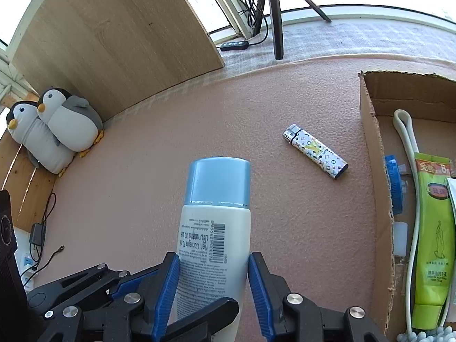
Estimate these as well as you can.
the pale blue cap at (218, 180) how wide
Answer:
3.8 cm
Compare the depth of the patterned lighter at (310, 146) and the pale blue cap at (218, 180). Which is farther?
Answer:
The patterned lighter
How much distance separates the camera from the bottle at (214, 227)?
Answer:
11.6 cm
